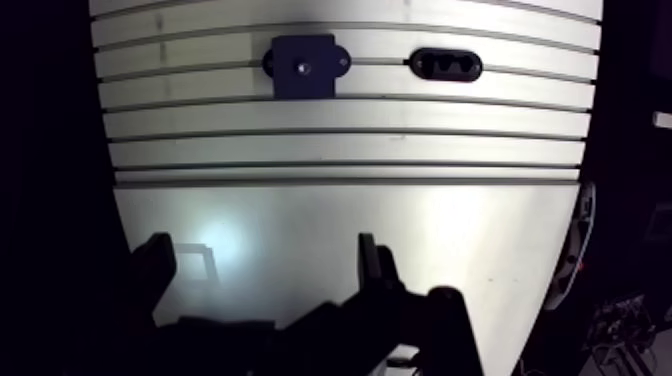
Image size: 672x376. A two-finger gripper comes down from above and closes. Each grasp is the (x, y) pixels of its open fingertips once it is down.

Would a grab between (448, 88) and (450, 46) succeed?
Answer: Yes

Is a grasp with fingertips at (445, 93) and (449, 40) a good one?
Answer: Yes

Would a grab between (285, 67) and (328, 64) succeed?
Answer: No

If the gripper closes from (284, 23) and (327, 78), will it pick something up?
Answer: No

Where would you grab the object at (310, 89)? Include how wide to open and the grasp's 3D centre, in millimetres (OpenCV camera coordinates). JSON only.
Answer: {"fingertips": [[271, 68], [343, 64]], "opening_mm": 90, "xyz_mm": [-31, -164, 457]}

